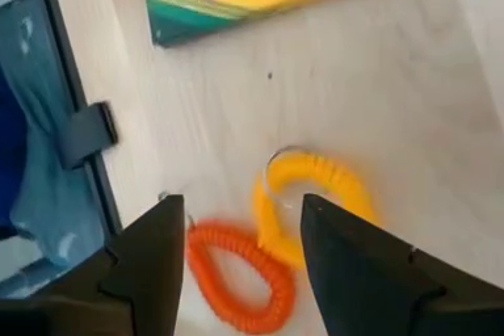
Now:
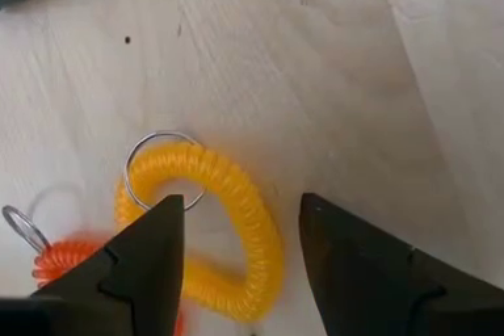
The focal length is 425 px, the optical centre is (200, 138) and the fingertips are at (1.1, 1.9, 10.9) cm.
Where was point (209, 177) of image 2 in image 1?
[329, 181]
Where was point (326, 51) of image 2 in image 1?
[427, 93]
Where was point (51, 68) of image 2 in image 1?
[205, 92]
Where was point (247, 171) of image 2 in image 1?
[358, 177]
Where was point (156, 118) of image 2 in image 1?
[288, 134]
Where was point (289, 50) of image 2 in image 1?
[398, 91]
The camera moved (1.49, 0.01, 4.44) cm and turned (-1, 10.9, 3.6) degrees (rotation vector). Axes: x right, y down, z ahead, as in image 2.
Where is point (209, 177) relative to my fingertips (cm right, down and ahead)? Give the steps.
In image 1: (329, 181)
Lens distortion: small
Without the rotation = (329, 181) rotated by (1, -10.9, -3.6) degrees = (247, 167)
Parallax in x = 247 - 209 = 38 px
Pixels from centre = 247 - 200 = 47 px
Depth = (focal length · move right - pixels from centre · move ahead) / parallax = (425 · 1.49 - 47 · 4.44) / 38 = (633.25 - 208.68) / 38 = 424.57 / 38 = 11.2 cm
Right of the camera = (x - centre x) · depth / focal length = (209 - 200) · 11.2 / 425 = 0.2 cm
Down from the camera = (y - centre y) · depth / focal length = (177 - 138) · 11.2 / 425 = 1.0 cm
From the fingertips = (right, down, depth) - fingertips = (0.2, 1.0, 11.2) - (1.1, 1.9, 10.9) = (-0.9, -0.9, 0.3) cm
Is that point where the fingertips would close? maybe
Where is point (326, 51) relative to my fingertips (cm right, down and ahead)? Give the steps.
In image 1: (427, 93)
Lens distortion: small
Without the rotation = (427, 93) rotated by (1, -10.9, -3.6) degrees = (329, 78)
Parallax in y = 78 - 51 = 27 px
Pixels from centre = 78 - 138 = -60 px
Depth = (focal length · move down - pixels from centre · move ahead) / parallax = (425 · 0.01 - (-60) · 4.44) / 27 = (4.25 - (-266.4)) / 27 = 270.65 / 27 = 10.0 cm
Right of the camera = (x - centre x) · depth / focal length = (326 - 200) · 10.0 / 425 = 3.0 cm
Down from the camera = (y - centre y) · depth / focal length = (51 - 138) · 10.0 / 425 = -2.0 cm
From the fingertips = (right, down, depth) - fingertips = (3.0, -2.0, 10.0) - (1.1, 1.9, 10.9) = (1.9, -3.9, -0.9) cm
Is that point where the fingertips would close? no
